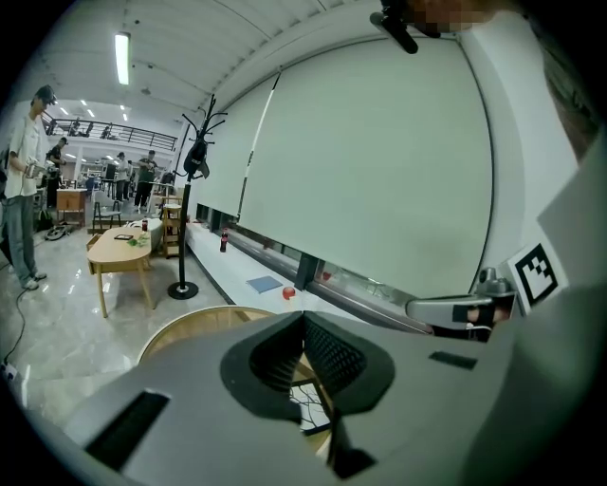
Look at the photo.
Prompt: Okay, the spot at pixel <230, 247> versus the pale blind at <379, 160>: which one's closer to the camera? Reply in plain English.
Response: Of the spot at pixel <230, 247> and the pale blind at <379, 160>, the shallower in depth is the pale blind at <379, 160>.

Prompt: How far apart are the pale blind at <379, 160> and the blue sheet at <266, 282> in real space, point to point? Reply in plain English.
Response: The pale blind at <379, 160> and the blue sheet at <266, 282> are 1024 mm apart.

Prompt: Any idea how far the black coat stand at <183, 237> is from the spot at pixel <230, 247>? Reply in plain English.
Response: Between the black coat stand at <183, 237> and the spot at pixel <230, 247>, the distance is 558 mm.

